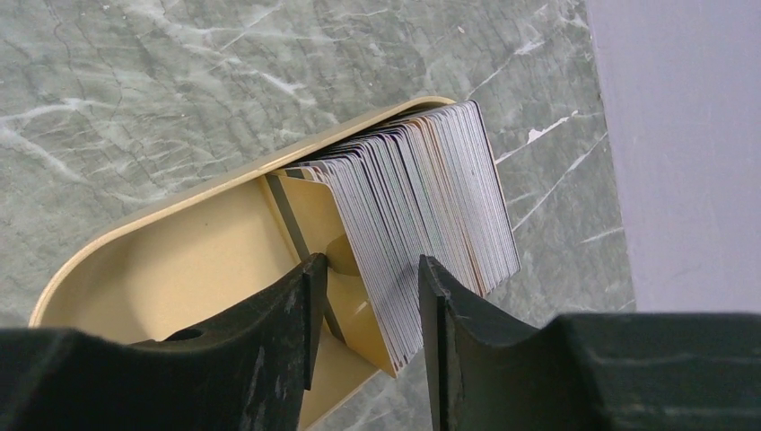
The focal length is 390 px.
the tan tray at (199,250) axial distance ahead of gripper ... 0.3 in
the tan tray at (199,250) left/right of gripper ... Left
